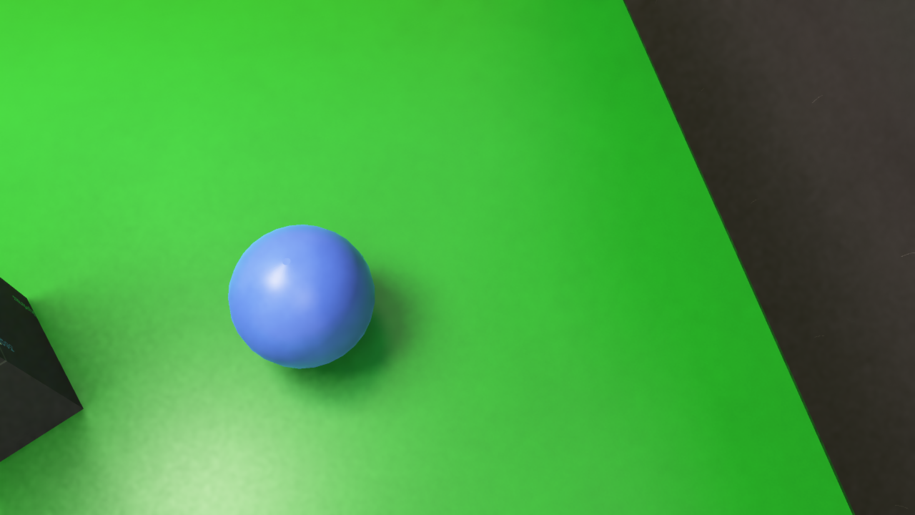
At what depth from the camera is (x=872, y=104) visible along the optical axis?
14.62 inches

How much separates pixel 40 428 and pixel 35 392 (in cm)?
2.6

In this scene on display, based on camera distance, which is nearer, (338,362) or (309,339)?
(309,339)

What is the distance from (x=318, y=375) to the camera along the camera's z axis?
0.961 feet

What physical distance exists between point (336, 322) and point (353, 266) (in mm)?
23

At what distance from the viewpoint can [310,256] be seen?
10.12 inches

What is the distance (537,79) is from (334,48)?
0.113 m

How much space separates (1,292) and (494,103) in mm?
238

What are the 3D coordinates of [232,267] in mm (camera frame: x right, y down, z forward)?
(-102, 4, 319)

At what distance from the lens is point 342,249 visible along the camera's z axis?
10.52 inches

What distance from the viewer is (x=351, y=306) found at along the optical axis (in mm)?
262

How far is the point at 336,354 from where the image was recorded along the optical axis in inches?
10.60

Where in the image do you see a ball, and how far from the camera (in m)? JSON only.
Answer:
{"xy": [302, 296], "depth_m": 0.252}

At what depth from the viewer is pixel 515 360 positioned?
29.4 centimetres

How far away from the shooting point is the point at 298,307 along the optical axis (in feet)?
0.825

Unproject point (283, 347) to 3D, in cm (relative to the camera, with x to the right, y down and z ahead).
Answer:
(-6.4, 3.3, 25.7)

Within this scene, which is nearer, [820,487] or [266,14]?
[820,487]
